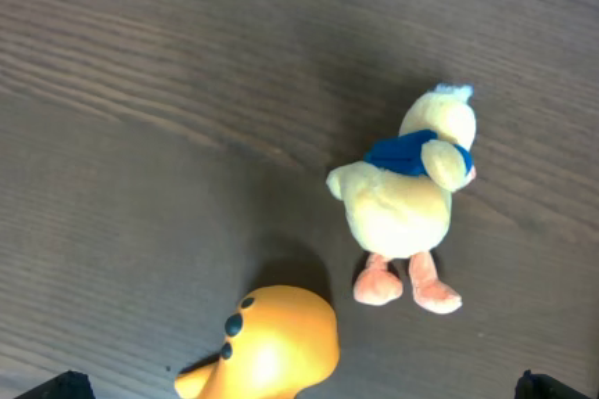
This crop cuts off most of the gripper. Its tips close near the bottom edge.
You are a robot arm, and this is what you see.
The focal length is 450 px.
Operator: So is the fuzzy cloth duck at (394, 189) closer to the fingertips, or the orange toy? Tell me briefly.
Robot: That's the orange toy.
